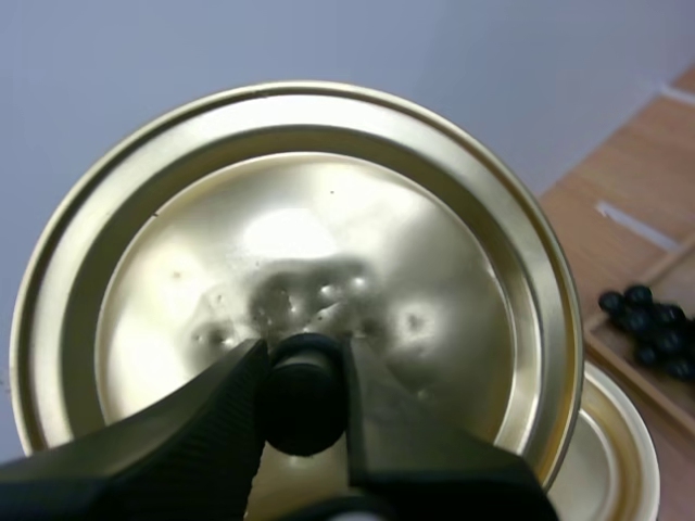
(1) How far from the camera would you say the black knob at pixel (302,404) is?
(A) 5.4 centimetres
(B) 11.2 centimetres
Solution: (B)
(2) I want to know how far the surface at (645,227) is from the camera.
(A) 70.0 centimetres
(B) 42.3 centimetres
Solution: (B)
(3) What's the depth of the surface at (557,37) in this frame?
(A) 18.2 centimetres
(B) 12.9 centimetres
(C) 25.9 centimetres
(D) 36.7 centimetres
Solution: (D)
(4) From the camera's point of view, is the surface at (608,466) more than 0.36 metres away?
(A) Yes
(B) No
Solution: (B)
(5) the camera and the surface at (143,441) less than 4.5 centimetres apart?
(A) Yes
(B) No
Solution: (B)
